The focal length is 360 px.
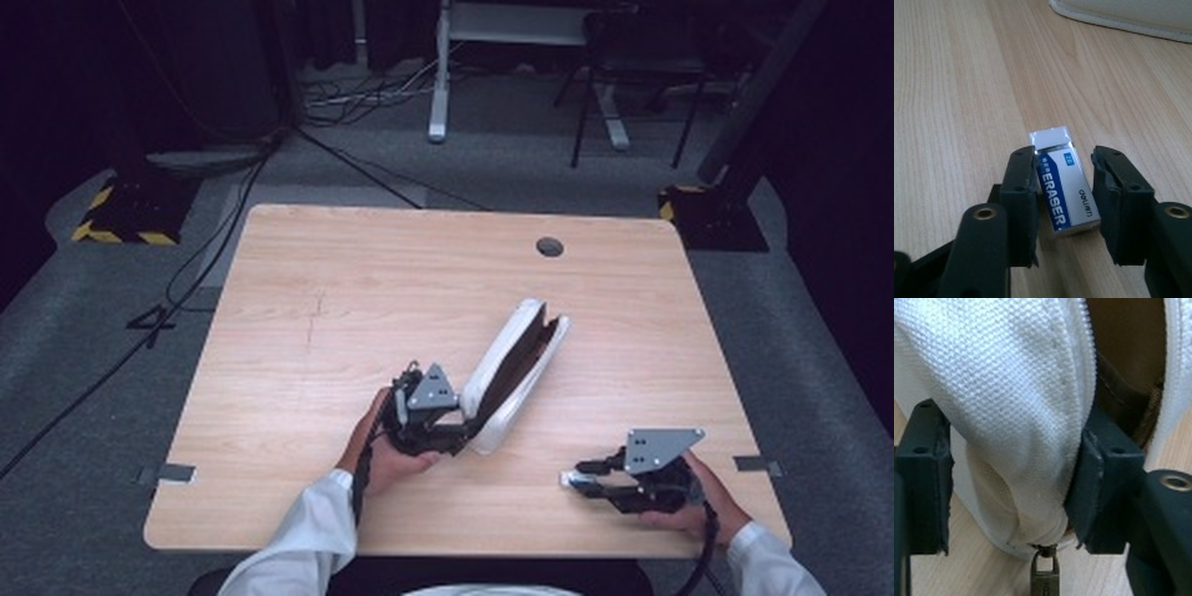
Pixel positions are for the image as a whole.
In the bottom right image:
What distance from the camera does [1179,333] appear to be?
0.083 meters

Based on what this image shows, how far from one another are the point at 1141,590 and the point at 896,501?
0.051 metres

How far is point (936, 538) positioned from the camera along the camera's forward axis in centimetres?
7.9

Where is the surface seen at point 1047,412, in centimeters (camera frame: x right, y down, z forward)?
(0.1, -0.7, 8.0)

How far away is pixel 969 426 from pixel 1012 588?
7.8 centimetres

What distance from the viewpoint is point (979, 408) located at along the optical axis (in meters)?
0.074

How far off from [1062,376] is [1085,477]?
0.080ft

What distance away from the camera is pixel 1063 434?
0.085 meters

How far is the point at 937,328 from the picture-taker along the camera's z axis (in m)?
0.068

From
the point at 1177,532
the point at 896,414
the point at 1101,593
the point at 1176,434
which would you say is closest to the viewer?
the point at 1177,532

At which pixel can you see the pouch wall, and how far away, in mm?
(1000,345), 71 mm

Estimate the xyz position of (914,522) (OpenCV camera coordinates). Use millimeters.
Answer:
(-28, 17, 76)

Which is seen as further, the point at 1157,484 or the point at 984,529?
the point at 984,529

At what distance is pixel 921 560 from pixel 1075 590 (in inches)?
2.25

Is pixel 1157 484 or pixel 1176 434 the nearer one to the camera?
pixel 1157 484

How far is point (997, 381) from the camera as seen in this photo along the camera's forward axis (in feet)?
0.238

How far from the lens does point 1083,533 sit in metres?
0.089

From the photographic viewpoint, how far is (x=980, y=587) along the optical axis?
0.128m
